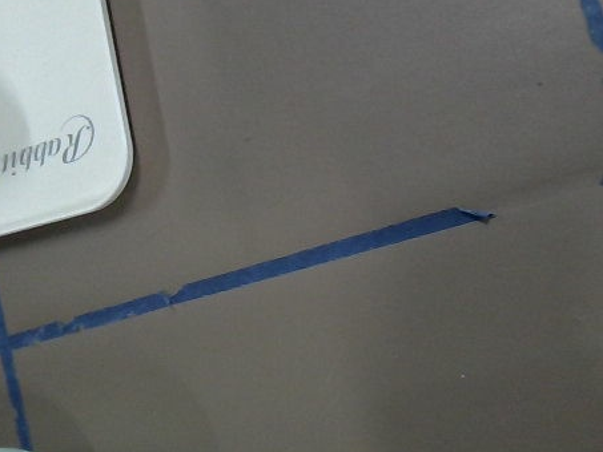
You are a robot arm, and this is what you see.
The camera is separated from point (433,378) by 0.32 m.
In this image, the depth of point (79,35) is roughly 0.39 m.
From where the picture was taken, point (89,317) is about 0.40 m away.
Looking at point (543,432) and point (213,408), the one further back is point (213,408).
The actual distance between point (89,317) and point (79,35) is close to 0.18 m.
